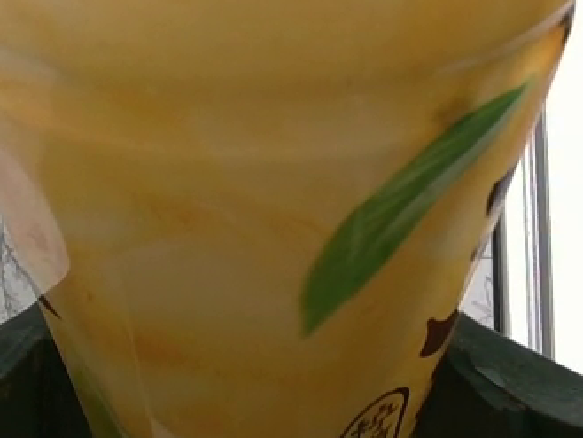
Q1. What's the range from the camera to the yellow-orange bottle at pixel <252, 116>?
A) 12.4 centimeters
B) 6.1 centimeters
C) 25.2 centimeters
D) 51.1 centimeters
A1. B)

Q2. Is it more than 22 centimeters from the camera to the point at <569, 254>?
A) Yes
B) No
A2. A)

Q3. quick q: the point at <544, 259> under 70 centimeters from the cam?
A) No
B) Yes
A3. B)

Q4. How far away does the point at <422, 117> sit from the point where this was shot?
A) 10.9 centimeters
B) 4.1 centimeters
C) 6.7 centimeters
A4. C)

